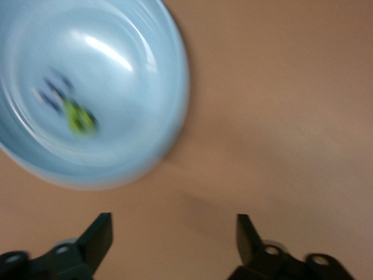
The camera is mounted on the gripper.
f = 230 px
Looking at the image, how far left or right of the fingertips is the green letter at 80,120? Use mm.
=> Left by 98 millimeters.
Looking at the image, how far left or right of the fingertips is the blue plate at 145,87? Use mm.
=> Left by 31 millimeters.
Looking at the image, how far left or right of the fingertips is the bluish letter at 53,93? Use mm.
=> Left by 122 millimeters.
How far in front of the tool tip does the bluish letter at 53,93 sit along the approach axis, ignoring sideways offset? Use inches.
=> Approximately 2.6 inches.
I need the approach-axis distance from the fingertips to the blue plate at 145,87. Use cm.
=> Approximately 6.0 centimeters.
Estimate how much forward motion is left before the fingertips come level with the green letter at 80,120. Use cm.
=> Approximately 6.7 centimeters.
